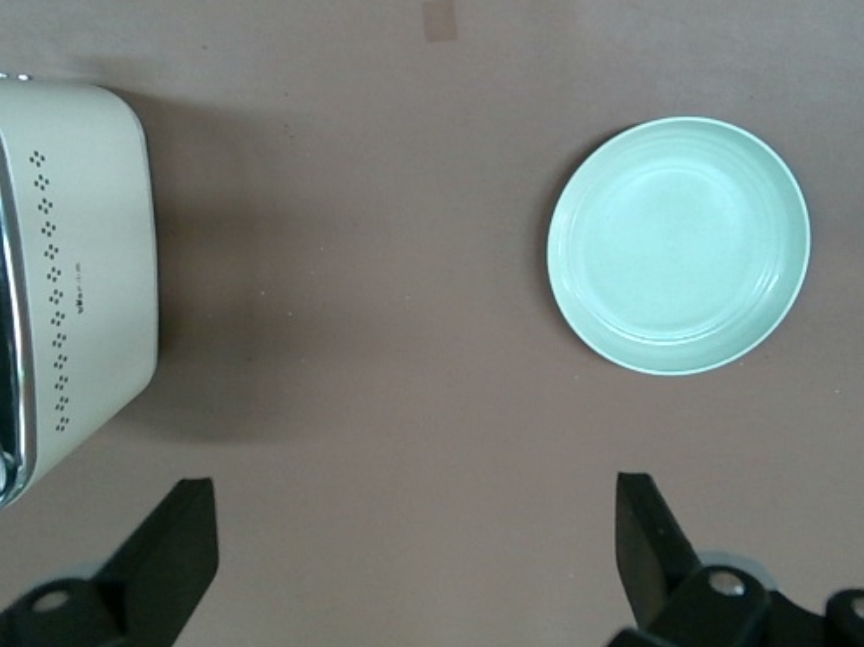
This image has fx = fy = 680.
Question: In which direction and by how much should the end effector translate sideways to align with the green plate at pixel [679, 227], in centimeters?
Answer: Right 17.7 cm.

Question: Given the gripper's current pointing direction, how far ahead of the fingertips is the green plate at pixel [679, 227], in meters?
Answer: Approximately 0.361 m.

